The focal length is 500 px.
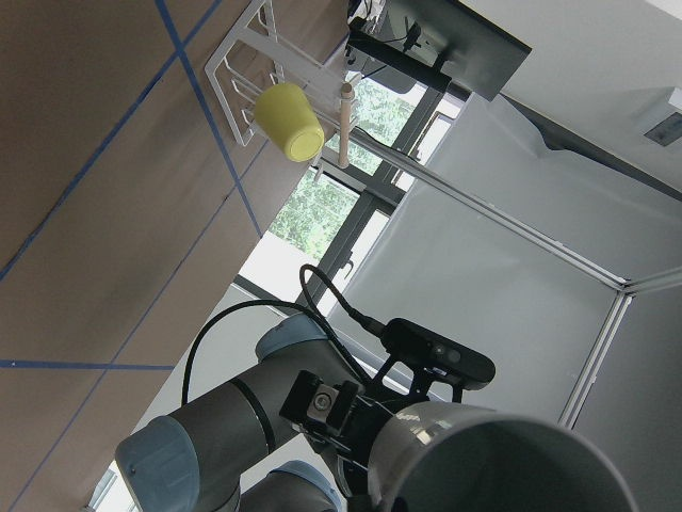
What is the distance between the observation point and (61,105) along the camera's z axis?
0.434m

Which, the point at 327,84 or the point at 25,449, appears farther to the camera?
the point at 25,449

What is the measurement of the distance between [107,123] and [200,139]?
0.211 meters

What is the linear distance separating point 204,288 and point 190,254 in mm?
204

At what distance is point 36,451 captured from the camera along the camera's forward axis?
0.768 m

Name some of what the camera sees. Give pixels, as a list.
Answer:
- window (320, 208)

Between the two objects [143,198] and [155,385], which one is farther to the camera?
[155,385]

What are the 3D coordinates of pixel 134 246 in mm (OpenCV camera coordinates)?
(-292, -17, 700)

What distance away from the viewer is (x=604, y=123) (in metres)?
2.656

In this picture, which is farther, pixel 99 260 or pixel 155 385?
pixel 155 385

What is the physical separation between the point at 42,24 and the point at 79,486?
1.008 metres

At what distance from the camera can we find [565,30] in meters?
2.264

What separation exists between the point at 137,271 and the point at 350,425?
1.946ft

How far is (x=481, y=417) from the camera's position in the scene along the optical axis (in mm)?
181

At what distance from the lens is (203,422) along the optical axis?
0.396 metres

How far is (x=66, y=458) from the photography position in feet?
2.947

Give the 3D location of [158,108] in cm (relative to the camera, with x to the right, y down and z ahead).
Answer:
(-21.1, -17.4, 57.1)

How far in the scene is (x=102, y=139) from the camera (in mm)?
511
